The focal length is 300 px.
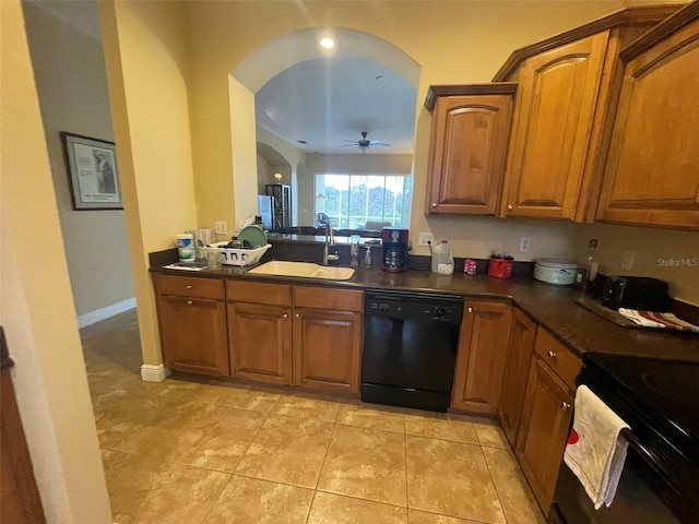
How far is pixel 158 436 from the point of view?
5.74 ft

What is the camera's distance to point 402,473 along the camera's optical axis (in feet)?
5.14

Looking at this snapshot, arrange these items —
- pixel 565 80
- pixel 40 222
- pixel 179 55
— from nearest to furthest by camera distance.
pixel 40 222, pixel 565 80, pixel 179 55

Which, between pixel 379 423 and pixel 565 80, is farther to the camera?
pixel 379 423

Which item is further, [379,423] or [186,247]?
[186,247]

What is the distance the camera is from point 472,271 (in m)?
2.20

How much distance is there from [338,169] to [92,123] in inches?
242

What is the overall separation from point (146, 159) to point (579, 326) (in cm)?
267

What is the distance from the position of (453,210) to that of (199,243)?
1.96 meters

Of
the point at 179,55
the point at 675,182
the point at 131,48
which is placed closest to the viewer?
the point at 675,182

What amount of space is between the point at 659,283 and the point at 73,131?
4729 millimetres

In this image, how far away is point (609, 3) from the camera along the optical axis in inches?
71.6

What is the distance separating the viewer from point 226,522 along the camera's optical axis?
130cm

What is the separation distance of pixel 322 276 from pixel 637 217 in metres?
1.84

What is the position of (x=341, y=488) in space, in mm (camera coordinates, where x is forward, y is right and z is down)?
(1469, -41, 1121)

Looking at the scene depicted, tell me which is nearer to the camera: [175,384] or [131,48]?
[131,48]

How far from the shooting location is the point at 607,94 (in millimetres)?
1440

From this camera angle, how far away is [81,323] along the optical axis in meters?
3.10

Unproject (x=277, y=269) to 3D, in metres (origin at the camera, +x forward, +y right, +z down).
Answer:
(2.49, -0.60, 0.06)

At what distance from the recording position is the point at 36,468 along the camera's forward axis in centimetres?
95

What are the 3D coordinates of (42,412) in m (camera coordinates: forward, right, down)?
(0.91, -0.94, 0.46)

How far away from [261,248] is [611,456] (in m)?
2.17

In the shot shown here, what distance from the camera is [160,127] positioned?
2090 mm
